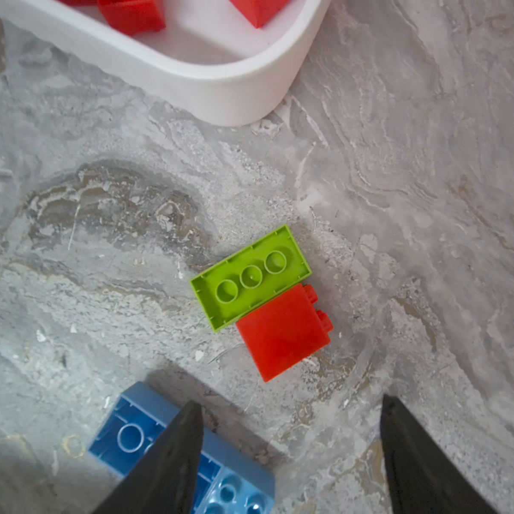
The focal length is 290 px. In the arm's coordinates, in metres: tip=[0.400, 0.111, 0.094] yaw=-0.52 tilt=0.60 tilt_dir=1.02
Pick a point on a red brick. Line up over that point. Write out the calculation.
Red brick: pixel (283, 332)
Spot straight below the gripper: (282, 373)
Error right in the picture ~ 0.001 m
Error up in the picture ~ 0.019 m
Picture right, in the arm's axes = (cos(yaw), sin(yaw)) = (cos(-0.52), sin(-0.52)) = (0.868, -0.497)
Picture up, in the arm's axes = (-sin(yaw), cos(yaw)) = (0.497, 0.868)
Move = error right * picture right + error up * picture up = 0.001 * (0.868, -0.497) + 0.019 * (0.497, 0.868) = (0.010, 0.016) m
Target = tip + move = (0.400, 0.111) + (0.010, 0.016) = (0.410, 0.127) m
Distance to move = sqrt(0.010**2 + 0.016**2) = 0.019 m
Lined up before the move (within 0.02 m)? 0.019 < 0.02, so yes
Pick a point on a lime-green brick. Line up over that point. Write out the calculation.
Lime-green brick: pixel (250, 276)
Spot straight below the gripper: (282, 373)
Error right in the picture ~ -0.018 m
Error up in the picture ~ 0.046 m
Picture right, in the arm's axes = (cos(yaw), sin(yaw)) = (cos(-0.52), sin(-0.52)) = (0.868, -0.497)
Picture up, in the arm's axes = (-sin(yaw), cos(yaw)) = (0.497, 0.868)
Move = error right * picture right + error up * picture up = -0.018 * (0.868, -0.497) + 0.046 * (0.497, 0.868) = (0.007, 0.049) m
Target = tip + move = (0.400, 0.111) + (0.007, 0.049) = (0.407, 0.160) m
Distance to move = sqrt(0.007**2 + 0.049**2) = 0.049 m
Lined up before the move (within 0.02 m)? 0.049 >= 0.02, so no
